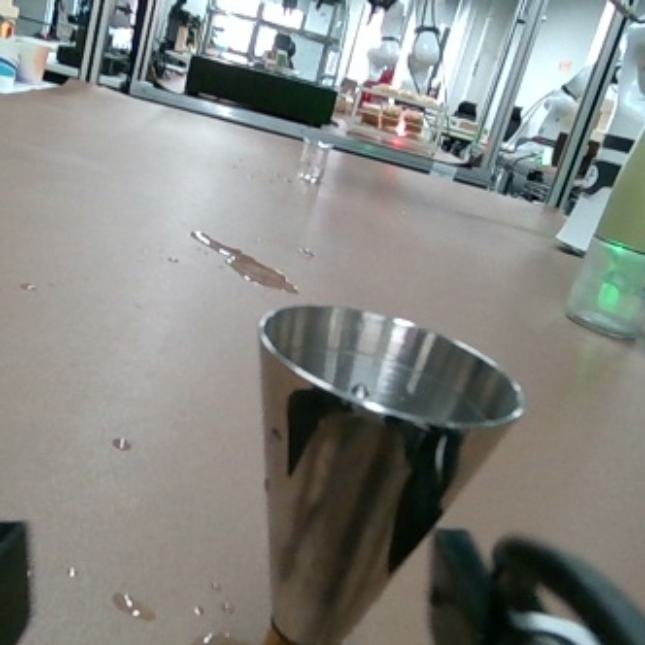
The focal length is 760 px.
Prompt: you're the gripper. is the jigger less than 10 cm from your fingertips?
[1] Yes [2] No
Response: 1

